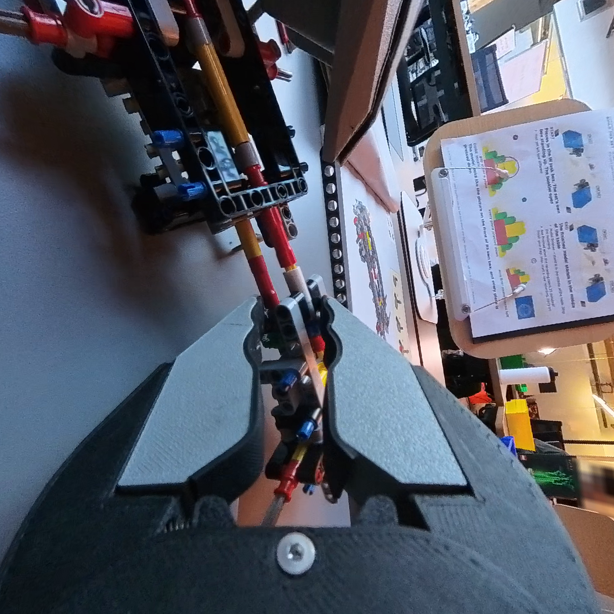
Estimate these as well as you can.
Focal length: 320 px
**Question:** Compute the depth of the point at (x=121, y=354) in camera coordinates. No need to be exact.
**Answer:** 0.12m

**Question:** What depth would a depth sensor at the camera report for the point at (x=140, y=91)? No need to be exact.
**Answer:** 0.11m

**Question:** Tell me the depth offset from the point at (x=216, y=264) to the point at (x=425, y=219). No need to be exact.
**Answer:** 0.45m

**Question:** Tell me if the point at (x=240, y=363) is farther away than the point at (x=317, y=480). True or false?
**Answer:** false

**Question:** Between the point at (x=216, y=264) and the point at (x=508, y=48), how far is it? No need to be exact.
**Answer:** 4.30m

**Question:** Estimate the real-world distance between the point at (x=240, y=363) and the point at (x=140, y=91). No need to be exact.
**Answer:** 0.09m

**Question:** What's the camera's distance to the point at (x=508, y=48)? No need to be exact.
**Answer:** 3.26m

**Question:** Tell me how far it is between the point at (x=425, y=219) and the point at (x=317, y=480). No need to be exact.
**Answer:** 0.58m

